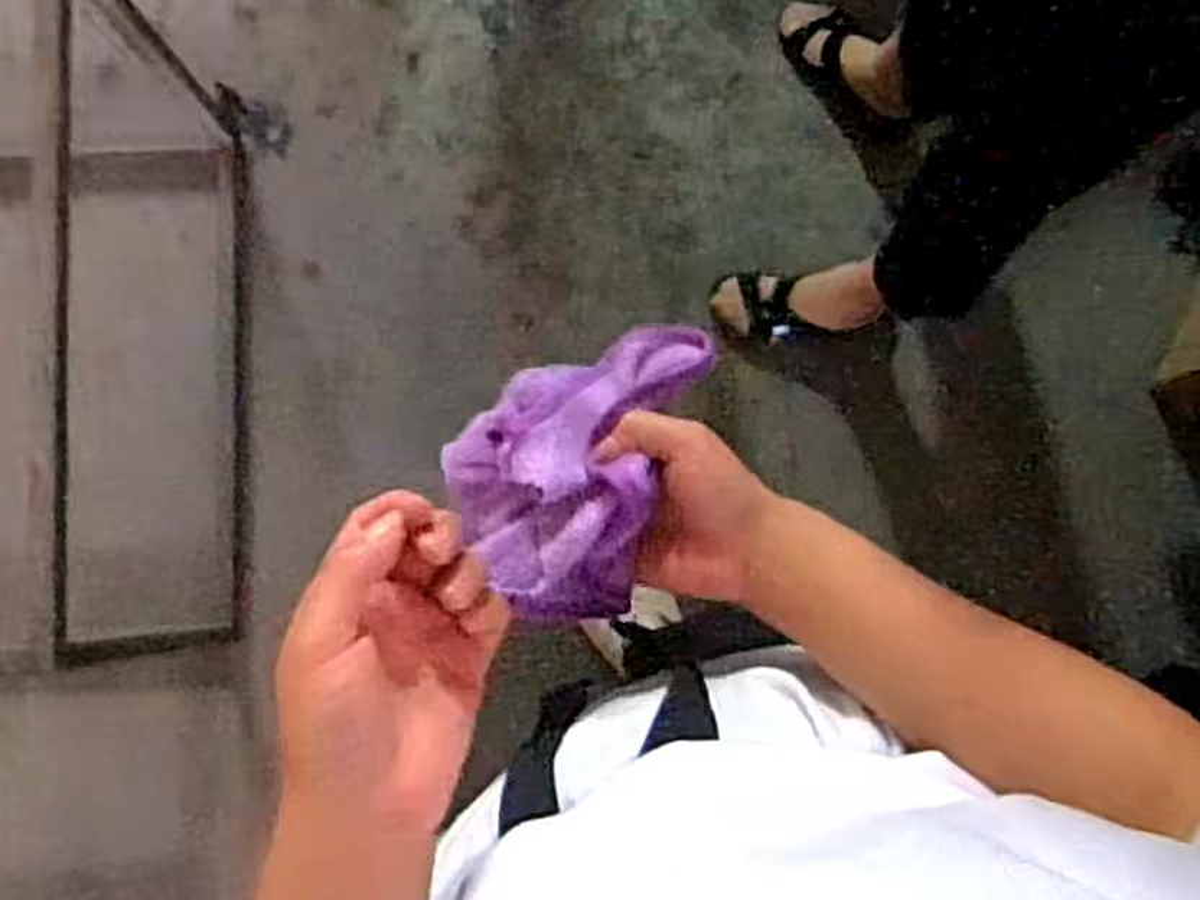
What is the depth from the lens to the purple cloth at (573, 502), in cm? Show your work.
Edges: (621, 335), (621, 615)
Real span parallel to the image plane: about 13.8 cm
Span in pixels = 615 - 335 = 280 px
Focal length: about 1070 px
Depth = focal length * real span / span in pixels = 1070 * 13.8 / 280 = 52.7 cm
